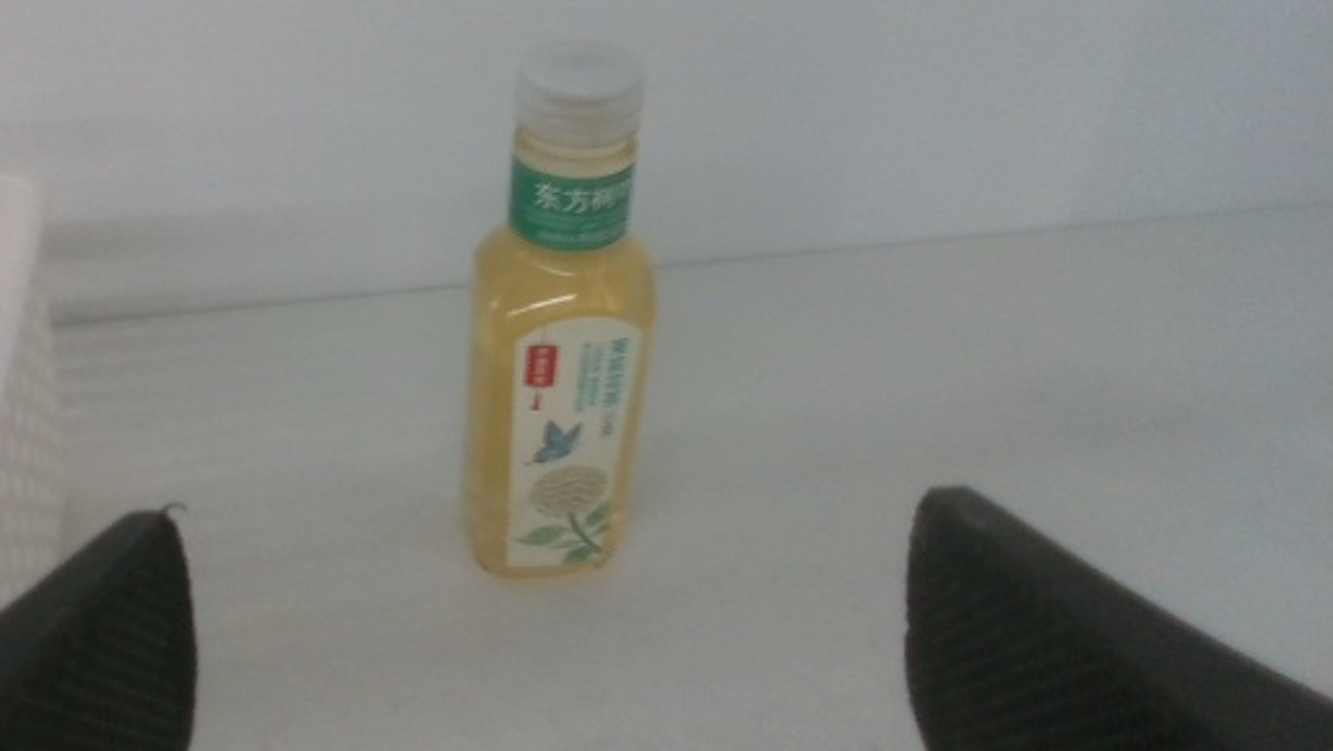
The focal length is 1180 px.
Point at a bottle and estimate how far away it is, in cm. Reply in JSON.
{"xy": [567, 274], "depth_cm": 38.6}
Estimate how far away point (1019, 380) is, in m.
0.584
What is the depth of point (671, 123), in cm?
60.1
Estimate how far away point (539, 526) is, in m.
0.442
